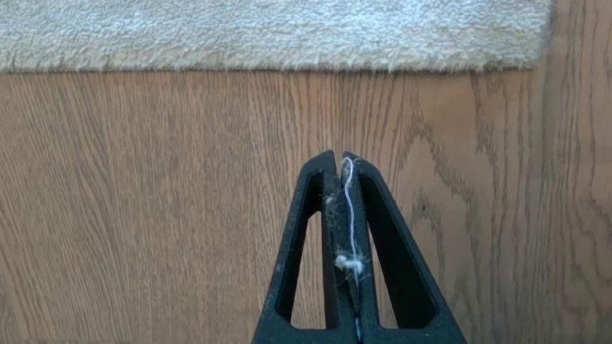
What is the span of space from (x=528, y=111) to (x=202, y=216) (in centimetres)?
29.9

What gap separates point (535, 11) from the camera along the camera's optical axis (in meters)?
0.40

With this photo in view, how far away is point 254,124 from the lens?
449 mm

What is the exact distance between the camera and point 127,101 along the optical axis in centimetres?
44.2

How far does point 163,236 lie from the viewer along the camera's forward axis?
1.604 feet

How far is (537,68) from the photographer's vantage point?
429 millimetres

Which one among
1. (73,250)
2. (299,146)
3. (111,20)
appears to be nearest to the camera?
(111,20)

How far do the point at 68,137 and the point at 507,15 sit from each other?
0.37 meters

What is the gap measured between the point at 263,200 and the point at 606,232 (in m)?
0.32

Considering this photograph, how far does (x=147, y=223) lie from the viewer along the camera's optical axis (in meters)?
0.48

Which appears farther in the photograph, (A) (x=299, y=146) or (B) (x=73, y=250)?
(B) (x=73, y=250)

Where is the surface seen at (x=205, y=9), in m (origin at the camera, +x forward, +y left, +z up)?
(0.405, 0.078, 0.125)

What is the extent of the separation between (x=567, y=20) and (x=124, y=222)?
416mm

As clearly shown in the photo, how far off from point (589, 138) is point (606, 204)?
0.07 metres

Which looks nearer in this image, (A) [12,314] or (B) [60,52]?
(B) [60,52]

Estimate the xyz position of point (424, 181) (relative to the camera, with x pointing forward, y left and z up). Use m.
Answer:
(0.466, -0.104, -0.009)

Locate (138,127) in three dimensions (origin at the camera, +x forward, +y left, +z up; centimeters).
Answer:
(45.0, 14.6, 3.8)

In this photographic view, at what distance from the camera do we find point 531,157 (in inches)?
17.98

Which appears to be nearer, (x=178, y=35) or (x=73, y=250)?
(x=178, y=35)

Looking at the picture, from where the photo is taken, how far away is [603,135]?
0.45m

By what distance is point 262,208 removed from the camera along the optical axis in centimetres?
47.7

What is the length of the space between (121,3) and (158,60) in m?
0.05

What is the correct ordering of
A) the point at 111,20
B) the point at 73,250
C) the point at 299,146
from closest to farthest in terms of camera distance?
the point at 111,20 < the point at 299,146 < the point at 73,250
